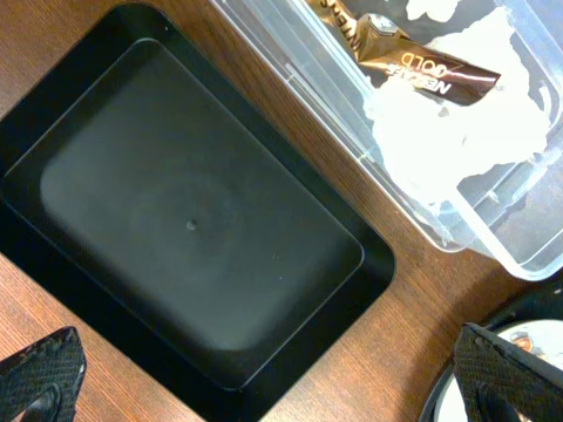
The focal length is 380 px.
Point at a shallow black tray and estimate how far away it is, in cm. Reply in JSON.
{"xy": [134, 186], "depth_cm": 29.1}
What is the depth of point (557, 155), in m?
0.321
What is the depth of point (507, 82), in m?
0.303
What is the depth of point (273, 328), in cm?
31.7
